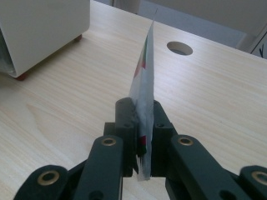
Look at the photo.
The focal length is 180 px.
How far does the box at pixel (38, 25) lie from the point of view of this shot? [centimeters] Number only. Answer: 19.4
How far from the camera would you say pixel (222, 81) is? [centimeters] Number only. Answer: 29.6
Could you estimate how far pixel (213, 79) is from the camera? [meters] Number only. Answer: 0.295
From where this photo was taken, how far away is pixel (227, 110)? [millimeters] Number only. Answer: 251
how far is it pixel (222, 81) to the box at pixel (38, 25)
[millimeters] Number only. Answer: 272
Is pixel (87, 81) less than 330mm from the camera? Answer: yep
